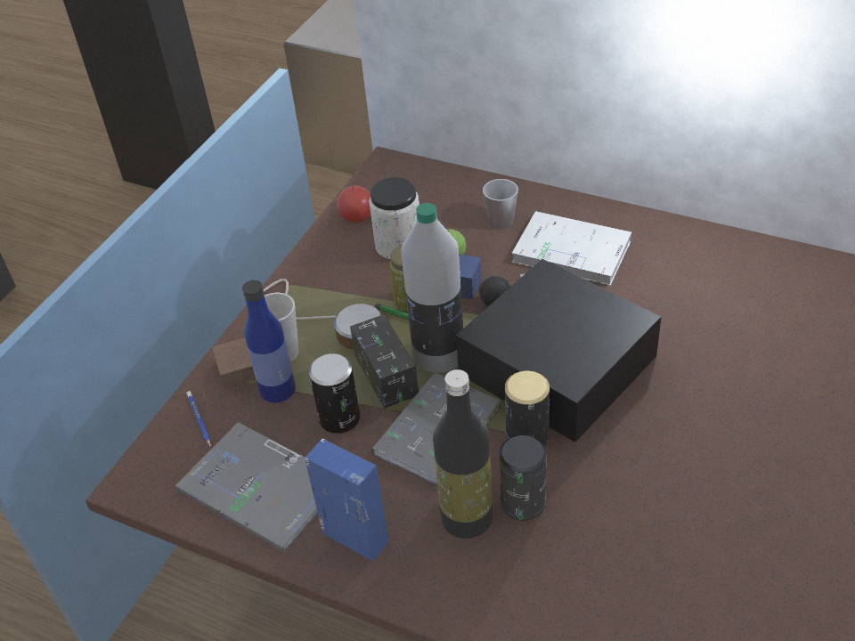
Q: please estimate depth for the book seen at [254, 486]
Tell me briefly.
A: I'd estimate 1.61 meters.
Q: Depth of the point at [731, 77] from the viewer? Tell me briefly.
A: Its depth is about 1.77 meters.
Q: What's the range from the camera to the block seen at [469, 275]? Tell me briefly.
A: It's 1.86 meters away.
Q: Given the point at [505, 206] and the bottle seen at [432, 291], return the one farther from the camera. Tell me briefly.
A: The point at [505, 206] is deeper.
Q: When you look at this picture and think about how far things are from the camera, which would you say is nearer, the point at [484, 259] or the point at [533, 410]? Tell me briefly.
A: The nearer one is the point at [533, 410].
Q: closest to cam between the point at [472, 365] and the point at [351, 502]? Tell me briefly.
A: That's the point at [351, 502].
